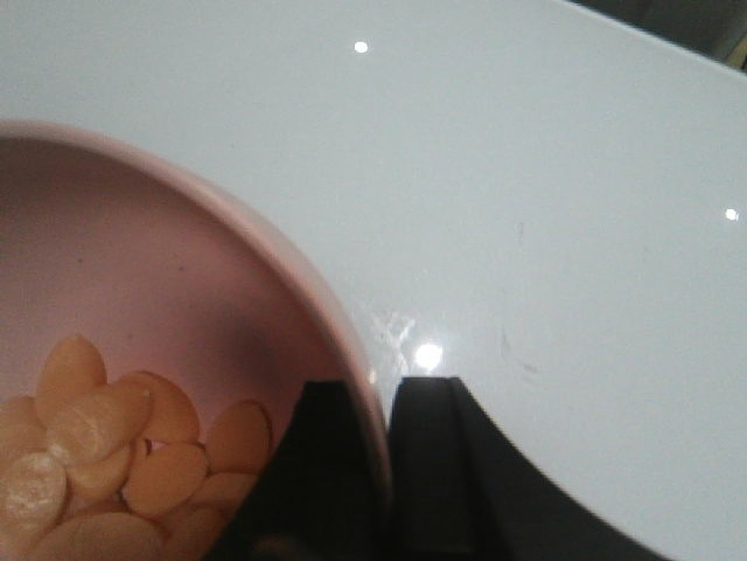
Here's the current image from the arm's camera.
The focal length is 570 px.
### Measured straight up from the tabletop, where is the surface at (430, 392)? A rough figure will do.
0.21m

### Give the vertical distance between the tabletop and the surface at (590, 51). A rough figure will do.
0.00m

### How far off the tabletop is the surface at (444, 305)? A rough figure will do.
0.00m

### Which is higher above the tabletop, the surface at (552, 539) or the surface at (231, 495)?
the surface at (552, 539)

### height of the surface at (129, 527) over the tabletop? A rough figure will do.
0.15m

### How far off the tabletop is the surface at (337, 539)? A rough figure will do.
0.23m

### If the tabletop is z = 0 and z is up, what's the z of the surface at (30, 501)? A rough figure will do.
0.15m

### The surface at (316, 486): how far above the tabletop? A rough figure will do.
0.22m

